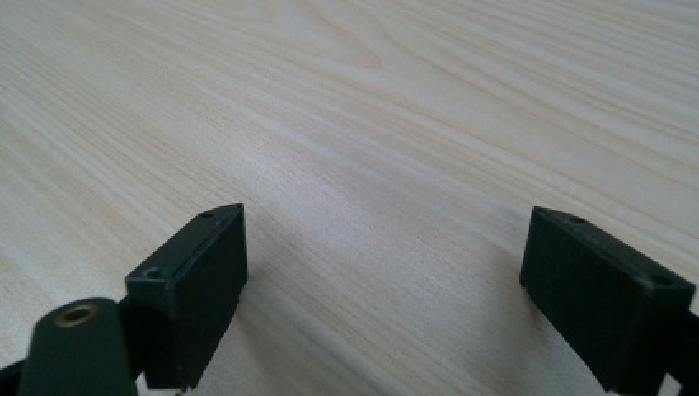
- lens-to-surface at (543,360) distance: 95 mm
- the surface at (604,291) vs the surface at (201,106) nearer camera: the surface at (604,291)
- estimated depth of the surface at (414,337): 97 mm
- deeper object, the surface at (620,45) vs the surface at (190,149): the surface at (620,45)
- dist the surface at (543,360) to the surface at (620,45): 140 mm
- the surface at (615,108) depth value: 136 mm
